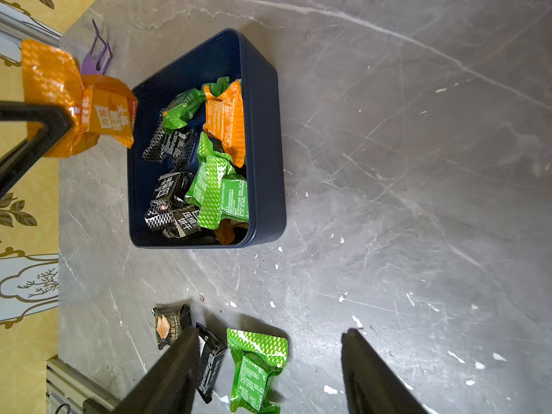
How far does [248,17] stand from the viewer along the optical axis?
27.3 centimetres

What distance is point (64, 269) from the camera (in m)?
0.50

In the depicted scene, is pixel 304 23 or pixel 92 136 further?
pixel 304 23

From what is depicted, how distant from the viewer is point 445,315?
178 mm

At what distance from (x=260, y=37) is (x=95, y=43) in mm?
409

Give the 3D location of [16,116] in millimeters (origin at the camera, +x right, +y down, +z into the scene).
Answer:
(-168, -54, 142)

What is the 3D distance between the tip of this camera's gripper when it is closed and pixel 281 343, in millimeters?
158

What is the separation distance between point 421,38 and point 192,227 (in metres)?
0.26

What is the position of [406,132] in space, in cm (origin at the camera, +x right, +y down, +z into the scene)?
(10.5, -5.6, 19.3)

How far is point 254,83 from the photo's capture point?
0.21 m

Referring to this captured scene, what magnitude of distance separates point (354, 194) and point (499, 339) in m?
0.13

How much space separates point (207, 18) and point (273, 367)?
1.312ft

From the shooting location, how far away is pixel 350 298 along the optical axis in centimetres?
20.9

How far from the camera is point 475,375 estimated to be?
0.17 metres

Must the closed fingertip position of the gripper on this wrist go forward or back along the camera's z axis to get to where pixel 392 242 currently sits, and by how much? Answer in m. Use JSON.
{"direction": "forward", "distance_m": 0.101}

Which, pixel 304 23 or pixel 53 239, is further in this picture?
pixel 53 239

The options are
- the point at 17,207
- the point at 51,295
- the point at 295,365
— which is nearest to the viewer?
the point at 295,365

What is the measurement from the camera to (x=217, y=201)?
23.0 cm

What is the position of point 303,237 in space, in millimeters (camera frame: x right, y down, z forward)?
(27, 28, 232)

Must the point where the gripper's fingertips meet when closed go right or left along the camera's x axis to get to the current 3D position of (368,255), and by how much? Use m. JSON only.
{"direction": "right", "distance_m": 0.083}

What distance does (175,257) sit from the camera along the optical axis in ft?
1.05

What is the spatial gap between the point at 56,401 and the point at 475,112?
83.9 centimetres

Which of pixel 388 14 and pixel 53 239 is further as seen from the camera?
pixel 53 239

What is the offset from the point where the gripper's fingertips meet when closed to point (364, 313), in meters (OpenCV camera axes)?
(0.079, 0.034, 0.109)

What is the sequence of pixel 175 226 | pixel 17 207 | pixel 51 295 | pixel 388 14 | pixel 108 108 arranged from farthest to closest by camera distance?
pixel 51 295 > pixel 17 207 > pixel 175 226 > pixel 388 14 > pixel 108 108

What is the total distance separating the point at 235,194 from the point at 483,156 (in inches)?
7.48

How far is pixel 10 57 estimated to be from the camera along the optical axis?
0.52 m
